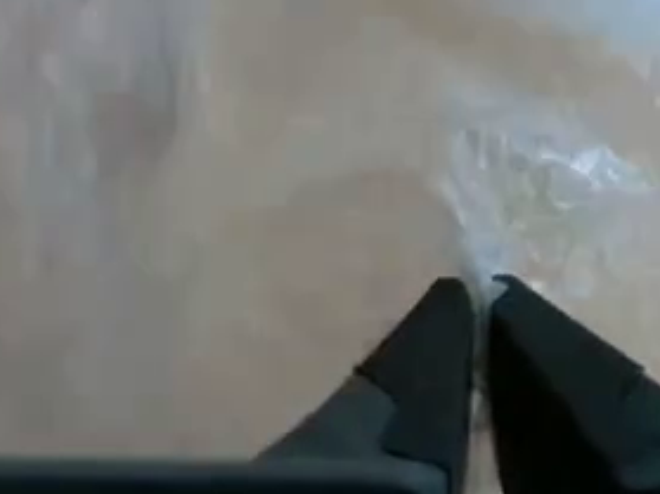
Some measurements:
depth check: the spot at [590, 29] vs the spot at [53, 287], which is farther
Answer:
The farther one is the spot at [590, 29].
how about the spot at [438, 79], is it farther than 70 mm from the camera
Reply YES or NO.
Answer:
YES.
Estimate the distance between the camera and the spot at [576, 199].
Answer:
Somewhere near 149 mm.
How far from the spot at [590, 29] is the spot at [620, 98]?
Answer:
About 18 mm apart.
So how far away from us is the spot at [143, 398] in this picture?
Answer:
About 132 mm.
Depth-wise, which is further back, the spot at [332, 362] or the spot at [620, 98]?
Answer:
The spot at [620, 98] is deeper.
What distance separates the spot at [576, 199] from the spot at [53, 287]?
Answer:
My estimate is 98 mm.
